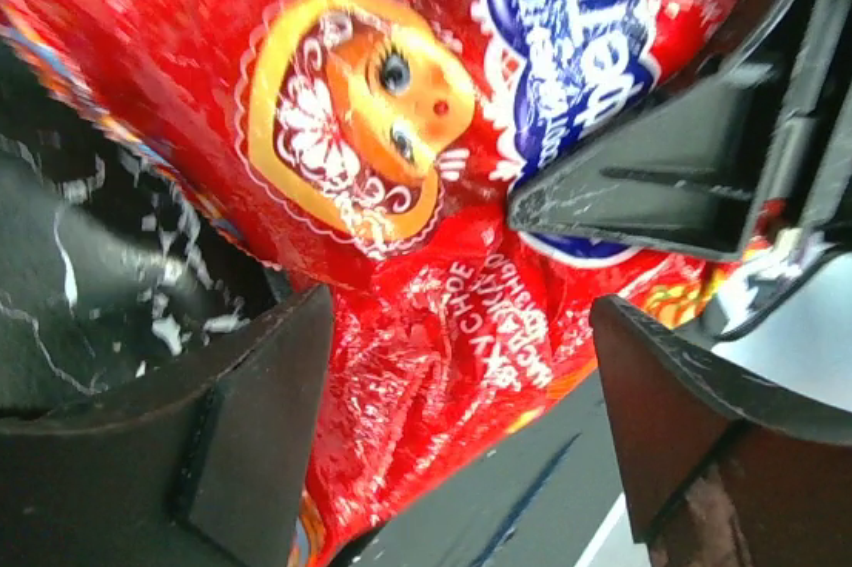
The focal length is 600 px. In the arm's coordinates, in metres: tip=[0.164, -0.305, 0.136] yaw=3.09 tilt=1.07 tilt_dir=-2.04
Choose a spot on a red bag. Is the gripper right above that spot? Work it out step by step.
Red bag: at (350, 91)
Spot straight below the gripper: (384, 294)
Error right in the image ~ -0.025 m
Error up in the image ~ 0.052 m
Image right, in the arm's axes = (cos(yaw), sin(yaw)) = (cos(3.09), sin(3.09)) = (-0.999, 0.052)
Image up, in the arm's axes = (-sin(yaw), cos(yaw)) = (-0.052, -0.999)
Move = error right * image right + error up * image up = -0.025 * (-0.999, 0.052) + 0.052 * (-0.052, -0.999) = (0.022, -0.053) m
New position = tip + move = (0.164, -0.305) + (0.022, -0.053) = (0.186, -0.358) m
Distance to move = sqrt(0.022**2 + (-0.053)**2) = 0.057 m
Lined up (within 0.02 m)? 0.057 >= 0.02, so no
